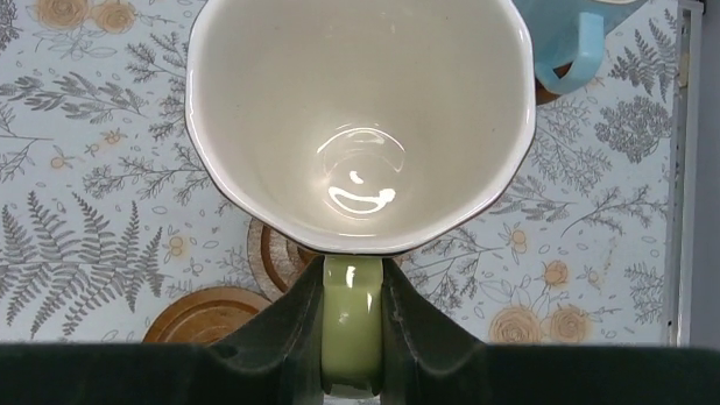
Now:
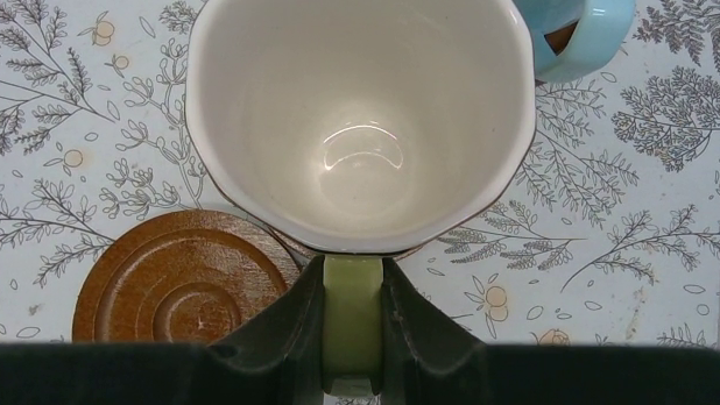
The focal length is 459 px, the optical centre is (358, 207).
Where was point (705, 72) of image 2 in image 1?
[655, 100]
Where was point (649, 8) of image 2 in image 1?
[618, 57]
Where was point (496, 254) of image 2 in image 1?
[519, 210]
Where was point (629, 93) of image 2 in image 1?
[606, 111]
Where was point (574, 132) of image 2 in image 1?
[570, 134]
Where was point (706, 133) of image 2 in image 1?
[656, 139]
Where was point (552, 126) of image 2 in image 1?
[555, 129]
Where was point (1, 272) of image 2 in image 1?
[194, 205]
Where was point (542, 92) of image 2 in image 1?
[548, 107]
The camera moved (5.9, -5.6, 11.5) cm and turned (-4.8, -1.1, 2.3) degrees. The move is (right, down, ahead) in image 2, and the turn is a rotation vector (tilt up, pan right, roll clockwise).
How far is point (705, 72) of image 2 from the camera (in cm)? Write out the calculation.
In image 1: (655, 100)
Lens distortion: small
Corrected for the turn = (655, 100) rotated by (4.8, 1.1, -2.3) degrees = (670, 44)
Shift in x = 670 - 705 = -35 px
Pixels from centre = 670 - 358 = 312 px
Depth = (focal length * move right - pixels from centre * move ahead) / shift = (459 * 5.9 - 312 * 11.5) / (-35) = (2708.1 - 3588) / (-35) = -879.9 / (-35) = 25.1 cm
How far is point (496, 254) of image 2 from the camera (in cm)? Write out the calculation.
In image 1: (519, 210)
Lens distortion: small
Corrected for the turn = (519, 210) rotated by (4.8, 1.1, -2.3) degrees = (529, 165)
Shift in y = 165 - 254 = -89 px
Pixels from centre = 165 - 207 = -42 px
Depth = (focal length * move down - pixels from centre * move ahead) / shift = (459 * (-5.6) - (-42) * 11.5) / (-89) = (-2570.4 - (-483)) / (-89) = -2087.4 / (-89) = 23.5 cm
